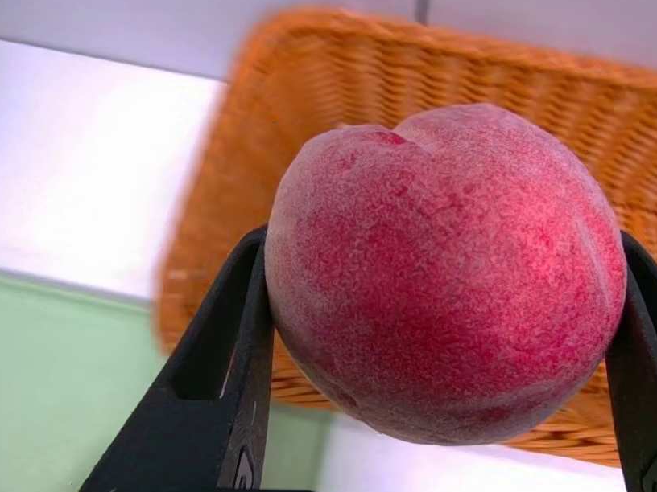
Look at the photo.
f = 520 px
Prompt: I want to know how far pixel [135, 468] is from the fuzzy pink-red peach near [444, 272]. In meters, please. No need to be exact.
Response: 0.05

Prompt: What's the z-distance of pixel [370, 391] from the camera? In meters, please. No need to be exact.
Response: 0.08

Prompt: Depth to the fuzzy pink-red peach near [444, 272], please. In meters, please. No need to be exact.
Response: 0.07

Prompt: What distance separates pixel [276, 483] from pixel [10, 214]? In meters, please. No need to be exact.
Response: 0.24

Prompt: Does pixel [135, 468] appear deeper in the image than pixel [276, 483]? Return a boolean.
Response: false

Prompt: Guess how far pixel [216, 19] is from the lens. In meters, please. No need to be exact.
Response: 0.32

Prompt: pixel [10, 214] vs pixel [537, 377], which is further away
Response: pixel [10, 214]

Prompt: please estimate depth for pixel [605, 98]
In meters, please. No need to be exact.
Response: 0.27

